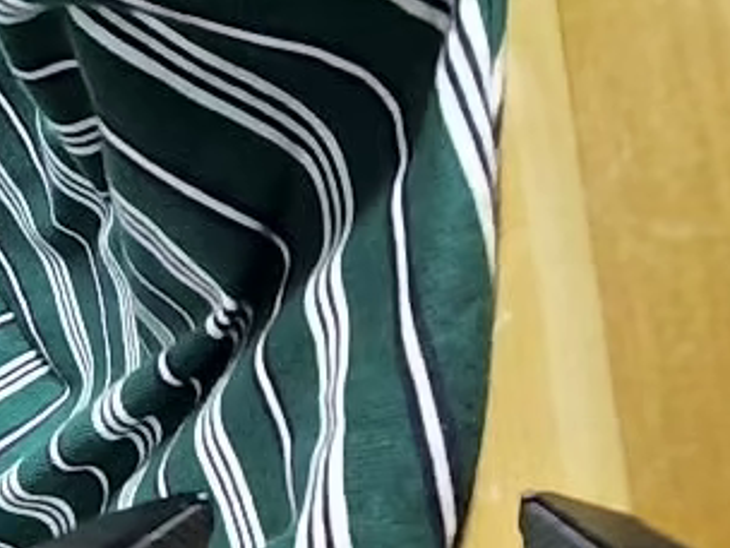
(1) how about the T-shirt located at x=200, y=239, is it farther than 8 cm from the camera
Solution: Yes
(2) Looking at this photo, what's the depth of the spot at pixel x=186, y=22? A rough figure will do.
Solution: Estimated at 14 cm.
(3) I need to know which of the spot at pixel x=529, y=316 and the spot at pixel x=94, y=501 is farther from the camera.
Solution: The spot at pixel x=94, y=501 is further away.
(4) Can you measure the spot at pixel x=541, y=296 to the spot at pixel x=214, y=275? A rough figure will do.
Solution: I get 8 cm.
(5) Determine whether the spot at pixel x=214, y=275 is positioned farther from the camera than the spot at pixel x=541, y=296.
Solution: Yes
(6) What is the depth value of the spot at pixel x=584, y=66? A rough figure will do.
Solution: The spot at pixel x=584, y=66 sits about 12 cm away.
(7) Compute the depth of the spot at pixel x=334, y=409 in camera coordinates. A rough figure will do.
Solution: Roughly 13 cm.
